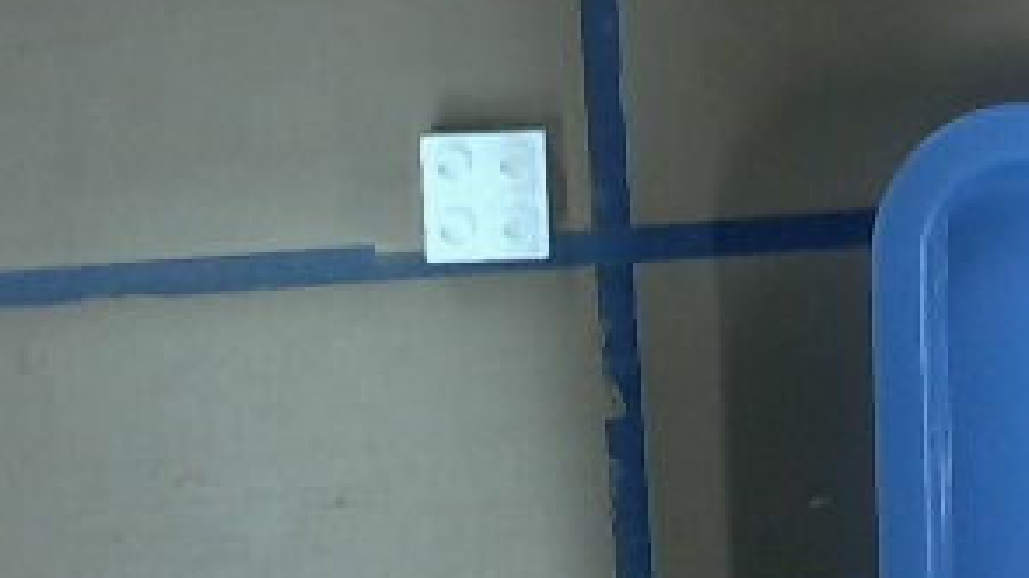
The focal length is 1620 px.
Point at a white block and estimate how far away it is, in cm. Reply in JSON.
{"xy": [481, 173], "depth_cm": 41.3}
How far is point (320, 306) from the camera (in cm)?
43.5
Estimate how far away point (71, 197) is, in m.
0.431
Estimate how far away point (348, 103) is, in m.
0.428
